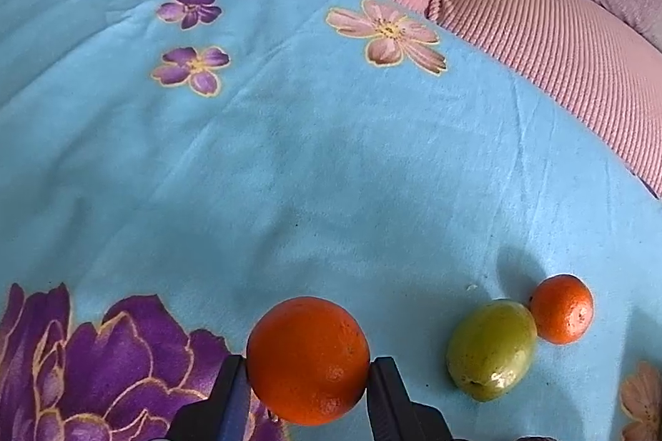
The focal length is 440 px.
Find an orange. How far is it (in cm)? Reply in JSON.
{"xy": [309, 356], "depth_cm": 10.9}
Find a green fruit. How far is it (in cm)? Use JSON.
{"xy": [492, 347], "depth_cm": 15.9}
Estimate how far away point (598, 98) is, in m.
0.342
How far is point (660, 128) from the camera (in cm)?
34.6
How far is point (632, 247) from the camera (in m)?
0.247
